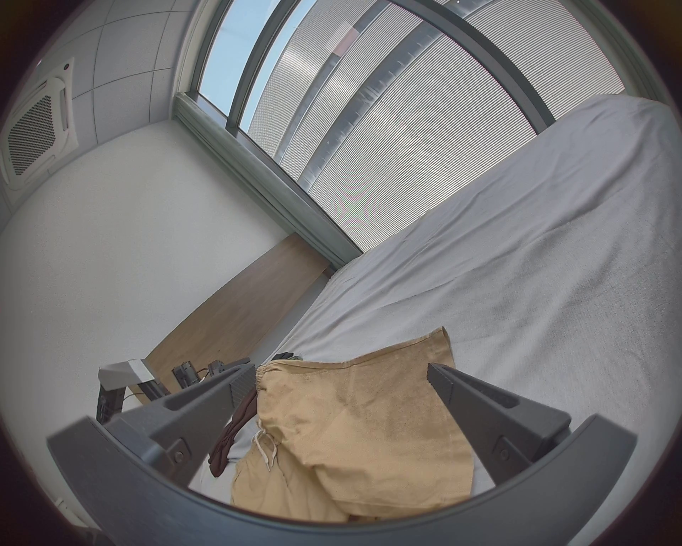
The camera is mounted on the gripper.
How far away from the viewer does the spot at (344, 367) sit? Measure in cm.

37.6

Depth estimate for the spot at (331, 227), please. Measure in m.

1.288

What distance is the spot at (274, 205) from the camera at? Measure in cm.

132.0

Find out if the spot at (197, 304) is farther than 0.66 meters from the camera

yes

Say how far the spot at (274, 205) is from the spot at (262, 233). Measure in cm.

23.7

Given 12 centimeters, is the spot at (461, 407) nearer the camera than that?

yes

